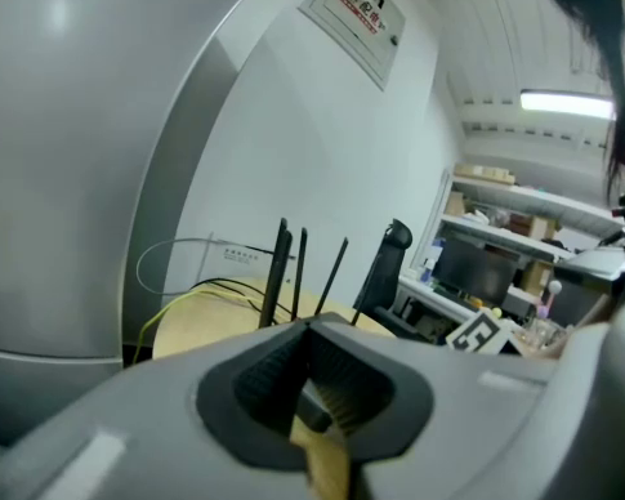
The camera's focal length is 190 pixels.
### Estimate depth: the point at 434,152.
152.2 cm or so.

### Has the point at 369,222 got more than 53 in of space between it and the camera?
no

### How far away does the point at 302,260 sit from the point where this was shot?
About 34.2 cm from the camera.

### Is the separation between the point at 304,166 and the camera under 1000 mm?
yes

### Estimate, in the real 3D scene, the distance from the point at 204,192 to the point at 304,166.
31.3 cm

